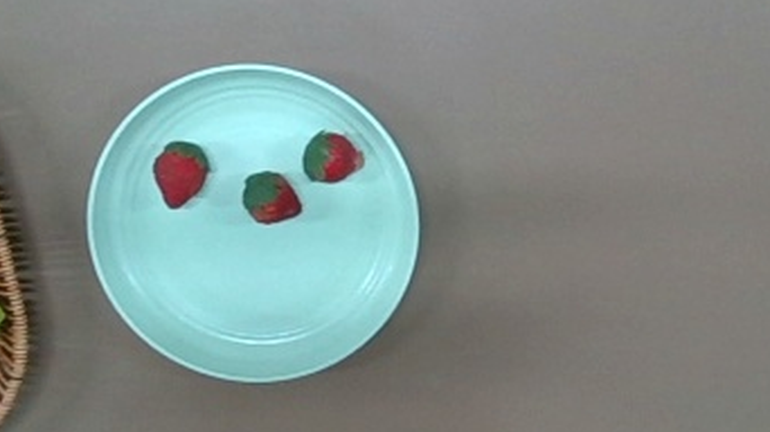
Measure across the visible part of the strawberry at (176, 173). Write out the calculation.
Physical size ≈ 3.3 cm
Edges: (161, 189), (201, 150)
Size in the image = √((201 - 161)² + (189 - 150)²) = 56 px
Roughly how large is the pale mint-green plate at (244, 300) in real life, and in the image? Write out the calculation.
Physical size ≈ 19.9 cm
Edges: (88, 223), (419, 223)
Size in the image = 419 - 88 = 331 px
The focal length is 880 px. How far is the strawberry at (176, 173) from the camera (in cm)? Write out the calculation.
Distance = focal length · physical size / size in the image = 880 · 3.3 / 56 = 51.9 cm
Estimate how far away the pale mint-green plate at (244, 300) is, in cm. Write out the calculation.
Distance = focal length · physical size / size in the image = 880 · 19.9 / 331 = 52.9 cm
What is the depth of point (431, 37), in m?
0.532
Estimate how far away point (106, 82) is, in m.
0.528
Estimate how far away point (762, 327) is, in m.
0.580
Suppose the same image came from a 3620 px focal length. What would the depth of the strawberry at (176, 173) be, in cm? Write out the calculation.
Distance = focal length · physical size / size in the image = 3620 · 3.3 / 56 = 213.3 cm
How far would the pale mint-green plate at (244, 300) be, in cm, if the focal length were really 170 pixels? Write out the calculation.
Distance = focal length · physical size / size in the image = 170 · 19.9 / 331 = 10.2 cm
